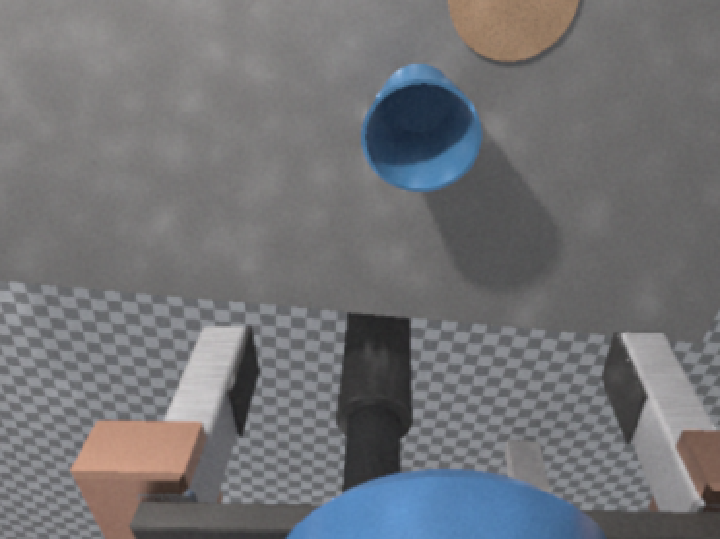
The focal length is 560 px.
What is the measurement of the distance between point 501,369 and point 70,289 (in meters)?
1.213

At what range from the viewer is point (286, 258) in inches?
21.84

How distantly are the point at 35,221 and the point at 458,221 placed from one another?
39.8 cm

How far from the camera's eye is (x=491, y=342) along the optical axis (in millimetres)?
1588

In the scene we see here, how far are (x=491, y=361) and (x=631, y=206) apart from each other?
118.9 cm

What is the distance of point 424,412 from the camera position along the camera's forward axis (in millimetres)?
1777

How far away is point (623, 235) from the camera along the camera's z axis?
51.5 centimetres

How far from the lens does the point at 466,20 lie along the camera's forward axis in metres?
0.407

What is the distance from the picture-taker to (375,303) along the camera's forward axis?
582mm

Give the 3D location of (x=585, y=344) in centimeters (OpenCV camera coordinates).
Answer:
(63.6, 21.1, 157.2)

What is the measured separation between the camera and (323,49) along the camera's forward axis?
432 millimetres

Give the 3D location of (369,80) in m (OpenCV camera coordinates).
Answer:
(0.008, -0.152, 0.444)

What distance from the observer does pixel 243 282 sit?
0.575 m
